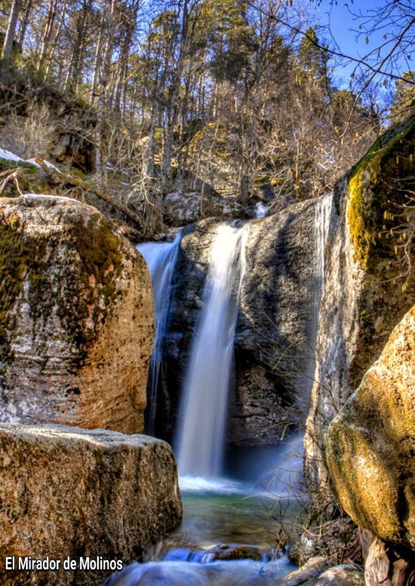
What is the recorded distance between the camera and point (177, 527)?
4.48 metres

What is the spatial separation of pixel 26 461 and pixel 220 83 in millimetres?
26450

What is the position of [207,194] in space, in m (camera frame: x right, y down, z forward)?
(0.01, -4.05, 19.55)

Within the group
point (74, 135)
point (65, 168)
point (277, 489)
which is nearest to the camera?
point (277, 489)

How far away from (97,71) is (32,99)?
2.80m

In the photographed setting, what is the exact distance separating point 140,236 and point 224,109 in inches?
463

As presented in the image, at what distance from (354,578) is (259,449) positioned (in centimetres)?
658

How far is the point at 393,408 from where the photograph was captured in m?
2.09

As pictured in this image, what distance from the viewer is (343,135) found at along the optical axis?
307 cm

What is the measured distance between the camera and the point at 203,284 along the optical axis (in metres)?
10.6

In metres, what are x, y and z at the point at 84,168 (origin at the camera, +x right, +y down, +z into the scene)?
(-4.77, -4.80, 18.44)

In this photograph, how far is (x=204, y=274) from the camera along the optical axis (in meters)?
10.7

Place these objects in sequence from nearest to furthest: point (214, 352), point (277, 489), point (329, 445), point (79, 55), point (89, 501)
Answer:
1. point (329, 445)
2. point (89, 501)
3. point (277, 489)
4. point (214, 352)
5. point (79, 55)

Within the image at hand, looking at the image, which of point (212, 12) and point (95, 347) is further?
point (212, 12)

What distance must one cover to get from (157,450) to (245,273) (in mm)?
6071

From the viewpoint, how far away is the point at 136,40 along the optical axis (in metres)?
18.6

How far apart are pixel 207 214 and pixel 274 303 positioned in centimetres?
742

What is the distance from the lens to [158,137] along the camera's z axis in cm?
2641

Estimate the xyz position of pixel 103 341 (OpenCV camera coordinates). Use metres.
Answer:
(-1.27, 0.59, 5.83)

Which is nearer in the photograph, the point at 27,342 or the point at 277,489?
the point at 27,342

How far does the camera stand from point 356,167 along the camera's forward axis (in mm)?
4848

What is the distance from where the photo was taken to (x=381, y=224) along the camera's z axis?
4191 millimetres

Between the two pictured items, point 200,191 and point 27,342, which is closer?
point 27,342
